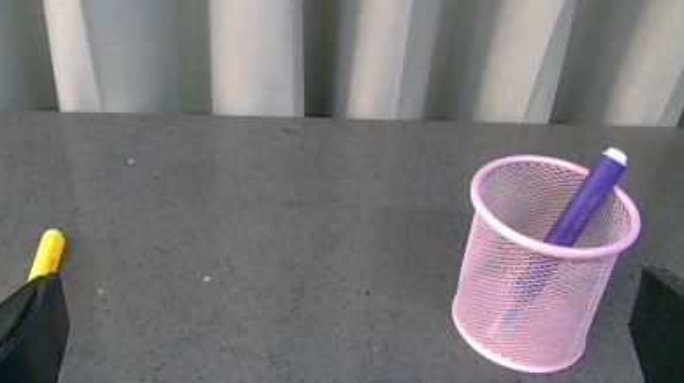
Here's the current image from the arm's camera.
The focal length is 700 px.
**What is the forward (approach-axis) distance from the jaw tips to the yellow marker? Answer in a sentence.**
Ignoring sideways offset, the yellow marker is ahead of the fingertips along the gripper's pointing direction by 28.9 centimeters.

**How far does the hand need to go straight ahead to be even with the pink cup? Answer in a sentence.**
Along where the gripper points, the separation between its tips and the pink cup is 21.0 centimeters.

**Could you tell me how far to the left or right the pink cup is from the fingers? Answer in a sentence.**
The TCP must translate sideways to align with the pink cup, by 12.8 centimeters to the right.

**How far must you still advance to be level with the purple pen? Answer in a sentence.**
Ignoring sideways offset, the purple pen is ahead of the fingertips along the gripper's pointing direction by 25.2 centimeters.

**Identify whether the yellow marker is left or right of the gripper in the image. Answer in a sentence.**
With respect to the fingers, the yellow marker is located on the left.

